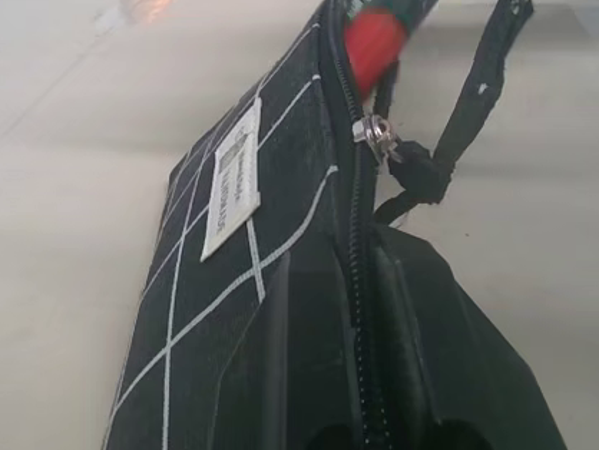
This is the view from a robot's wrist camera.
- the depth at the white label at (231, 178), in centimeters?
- ~17.3 cm.
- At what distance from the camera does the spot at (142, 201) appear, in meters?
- ~0.283 m.
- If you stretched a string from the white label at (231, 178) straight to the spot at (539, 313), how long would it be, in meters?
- ~0.112 m.
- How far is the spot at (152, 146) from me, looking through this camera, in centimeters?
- ~32.0 cm.
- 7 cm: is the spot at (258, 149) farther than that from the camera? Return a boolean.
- True
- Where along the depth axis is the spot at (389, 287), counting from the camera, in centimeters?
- ~7.3 cm.
